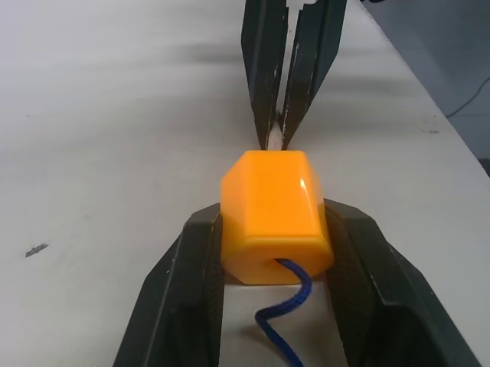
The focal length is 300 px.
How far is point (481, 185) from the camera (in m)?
0.12
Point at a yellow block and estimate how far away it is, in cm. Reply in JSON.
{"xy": [276, 218], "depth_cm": 7.6}
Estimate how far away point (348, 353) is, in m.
0.07
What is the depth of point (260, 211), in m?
0.08
